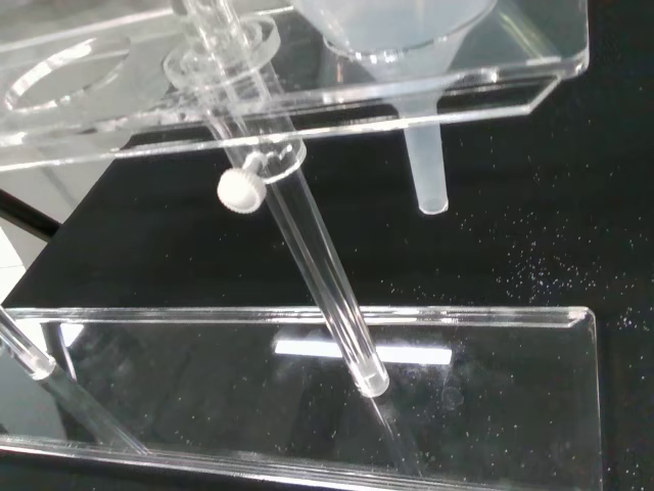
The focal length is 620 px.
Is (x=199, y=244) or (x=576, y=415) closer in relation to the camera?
(x=576, y=415)

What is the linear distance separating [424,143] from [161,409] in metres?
0.222

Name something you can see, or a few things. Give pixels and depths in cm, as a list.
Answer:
- shelf (307, 92): 15.5 cm
- white screw (243, 191): 18.4 cm
- base plate (491, 399): 28.2 cm

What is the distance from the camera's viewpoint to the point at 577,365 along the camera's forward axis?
0.925 feet

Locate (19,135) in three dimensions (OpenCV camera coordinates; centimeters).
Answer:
(-9.4, -3.4, 19.1)

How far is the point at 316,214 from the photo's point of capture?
0.227 m

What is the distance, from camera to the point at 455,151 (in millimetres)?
428

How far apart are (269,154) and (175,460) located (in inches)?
7.40

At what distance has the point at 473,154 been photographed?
1.375ft

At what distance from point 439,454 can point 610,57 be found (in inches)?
12.95

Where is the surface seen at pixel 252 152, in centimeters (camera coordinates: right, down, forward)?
(-2.3, -2.9, 19.0)

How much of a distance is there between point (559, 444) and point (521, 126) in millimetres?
236

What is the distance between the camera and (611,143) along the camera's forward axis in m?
0.387

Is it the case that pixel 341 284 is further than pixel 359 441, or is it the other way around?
pixel 359 441

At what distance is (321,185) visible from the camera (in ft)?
1.463

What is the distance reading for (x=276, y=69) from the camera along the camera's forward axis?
0.551 feet

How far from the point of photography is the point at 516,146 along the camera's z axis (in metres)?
0.412

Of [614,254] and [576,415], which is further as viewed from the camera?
[614,254]
